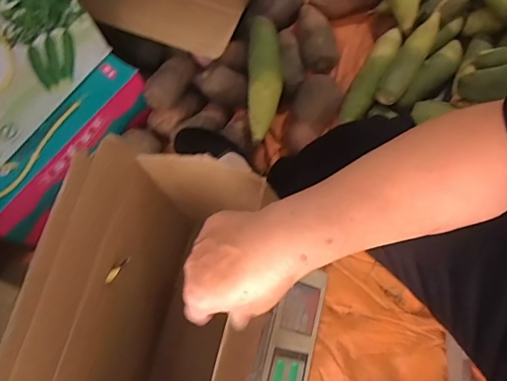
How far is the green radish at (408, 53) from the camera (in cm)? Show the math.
Endpoints: (439, 11), (381, 104)
Physical size: about 19.9 cm
Size in the image = sqrt((439 - 381)^2 + (104 - 11)^2) = 110 px
Focal length: about 430 px
Depth = focal length * physical size / size in the image = 430 * 19.9 / 110 = 77.8 cm
